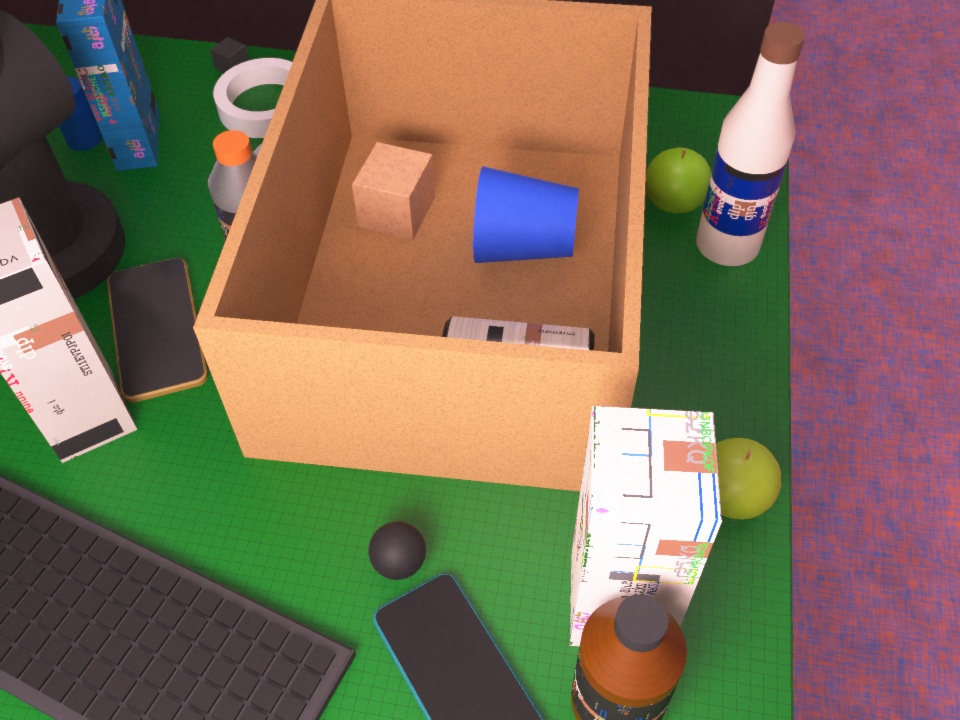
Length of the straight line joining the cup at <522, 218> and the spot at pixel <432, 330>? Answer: 5.0 inches
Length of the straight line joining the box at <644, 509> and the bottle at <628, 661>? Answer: 3.9 inches
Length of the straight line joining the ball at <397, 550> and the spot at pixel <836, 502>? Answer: 38.2 inches
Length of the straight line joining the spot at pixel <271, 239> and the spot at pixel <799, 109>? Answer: 59.8 inches
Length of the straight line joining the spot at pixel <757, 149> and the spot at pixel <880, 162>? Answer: 49.0 inches
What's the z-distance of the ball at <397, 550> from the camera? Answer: 28.2 inches
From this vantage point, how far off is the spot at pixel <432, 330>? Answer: 34.7 inches
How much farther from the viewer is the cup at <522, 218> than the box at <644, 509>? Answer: 12.4 inches
